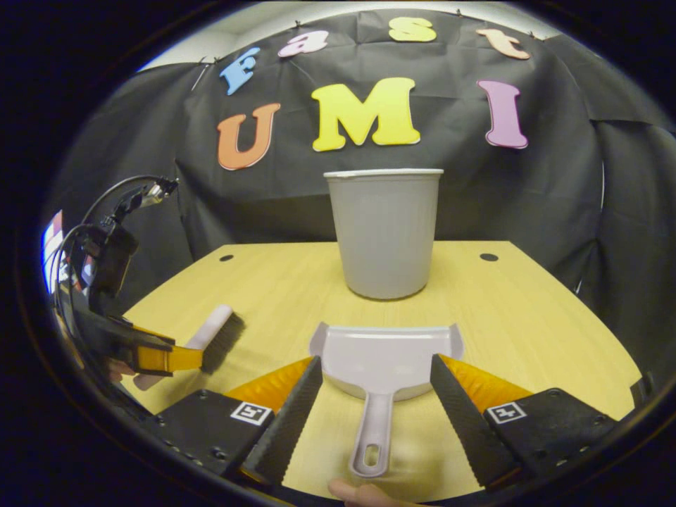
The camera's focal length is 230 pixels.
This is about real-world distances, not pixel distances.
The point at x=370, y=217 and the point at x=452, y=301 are 23.3 cm apart.
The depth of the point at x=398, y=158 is 62.3 cm.
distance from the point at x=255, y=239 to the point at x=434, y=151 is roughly 73.5 cm
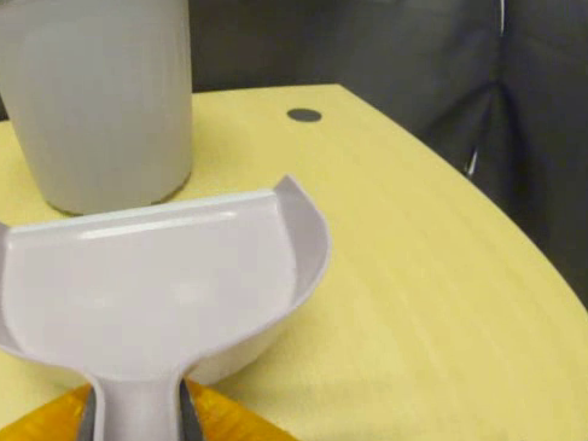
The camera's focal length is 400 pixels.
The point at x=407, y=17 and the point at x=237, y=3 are 33.7 cm apart.
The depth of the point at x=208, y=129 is 53.8 cm.
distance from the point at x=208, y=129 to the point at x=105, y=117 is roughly 25.6 cm
